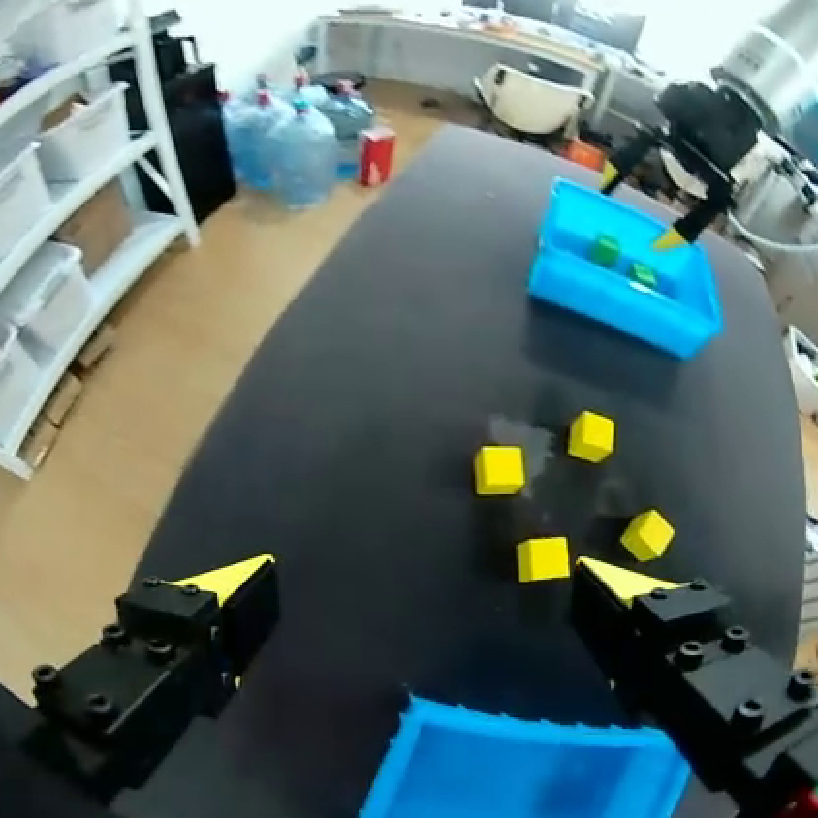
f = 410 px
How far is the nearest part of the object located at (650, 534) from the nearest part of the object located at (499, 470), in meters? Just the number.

0.10

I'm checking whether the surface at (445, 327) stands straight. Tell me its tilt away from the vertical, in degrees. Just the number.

90

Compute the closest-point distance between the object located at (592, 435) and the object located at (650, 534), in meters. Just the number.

0.06

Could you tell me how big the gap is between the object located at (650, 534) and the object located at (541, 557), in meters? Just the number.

0.07

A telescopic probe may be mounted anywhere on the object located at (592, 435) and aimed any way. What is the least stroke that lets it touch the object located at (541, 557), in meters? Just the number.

0.08

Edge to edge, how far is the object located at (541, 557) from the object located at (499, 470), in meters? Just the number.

0.04

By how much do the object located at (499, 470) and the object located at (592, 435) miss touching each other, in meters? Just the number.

0.06

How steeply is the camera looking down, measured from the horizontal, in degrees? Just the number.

62

